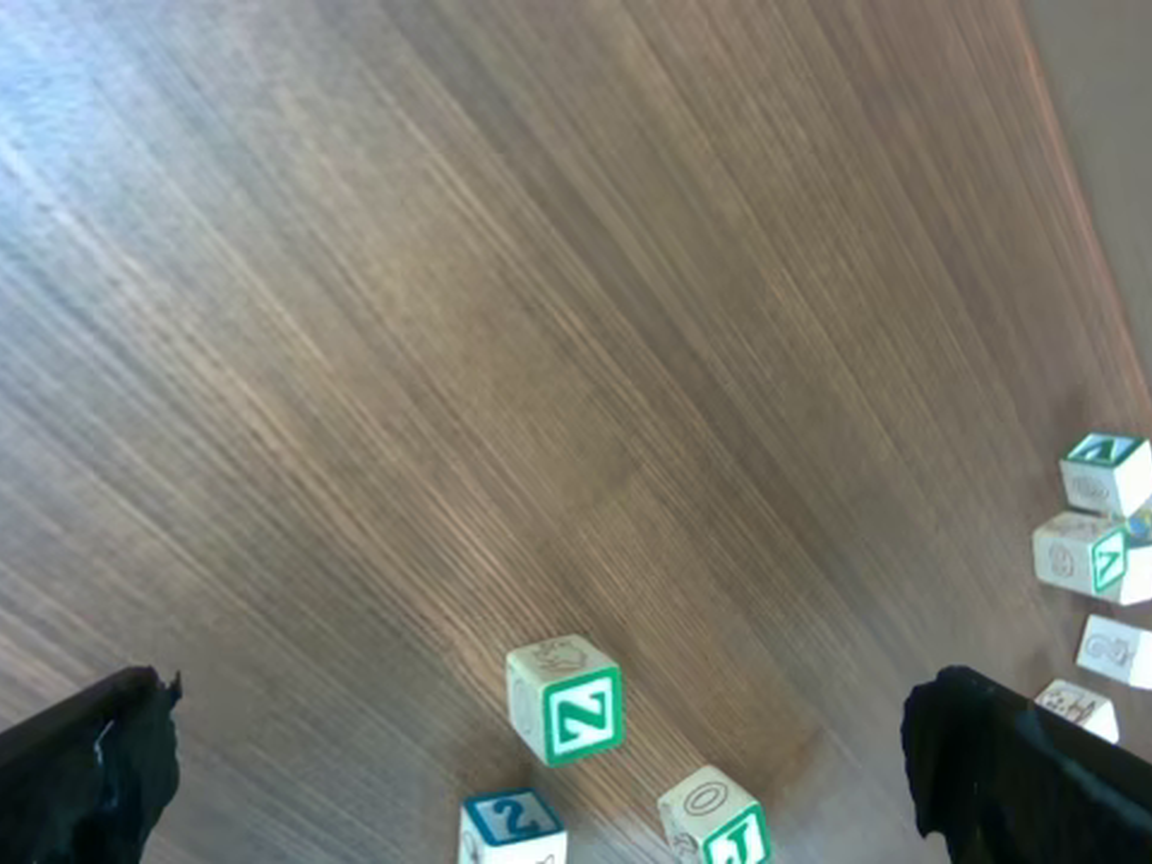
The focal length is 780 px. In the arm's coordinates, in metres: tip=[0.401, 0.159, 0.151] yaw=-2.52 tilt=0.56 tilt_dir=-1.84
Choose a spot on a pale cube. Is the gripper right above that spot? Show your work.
Pale cube: at (711, 814)
Spot straight below the gripper: (322, 484)
Error right in the image ≈ 0.140 m
Error up in the image ≈ -0.137 m
Image right, in the arm's axes = (cos(yaw), sin(yaw)) = (cos(-2.52), sin(-2.52)) = (-0.813, -0.582)
Image up, in the arm's axes = (-sin(yaw), cos(yaw)) = (0.582, -0.813)
Move = error right × image right + error up × image up = 0.140 × (-0.813, -0.582) + (-0.137) × (0.582, -0.813) = (-0.194, 0.030) m
Target = tip + move = (0.401, 0.159) + (-0.194, 0.030) = (0.207, 0.189) m
Length of the move = √((-0.194)² + 0.030²) = 0.196 m
Lined up (within 0.02 m)? 0.196 ≥ 0.02, so no
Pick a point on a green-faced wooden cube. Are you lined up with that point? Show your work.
Green-faced wooden cube: at (562, 673)
Spot straight below the gripper: (322, 484)
Error right in the image ≈ 0.072 m
Error up in the image ≈ -0.065 m
Image right, in the arm's axes = (cos(yaw), sin(yaw)) = (cos(-2.52), sin(-2.52)) = (-0.813, -0.582)
Image up, in the arm's axes = (-sin(yaw), cos(yaw)) = (0.582, -0.813)
Move = error right × image right + error up × image up = 0.072 × (-0.813, -0.582) + (-0.065) × (0.582, -0.813) = (-0.096, 0.011) m
Target = tip + move = (0.401, 0.159) + (-0.096, 0.011) = (0.305, 0.170) m
Length of the move = √((-0.096)² + 0.011²) = 0.097 m
Lined up (within 0.02 m)? 0.097 ≥ 0.02, so no
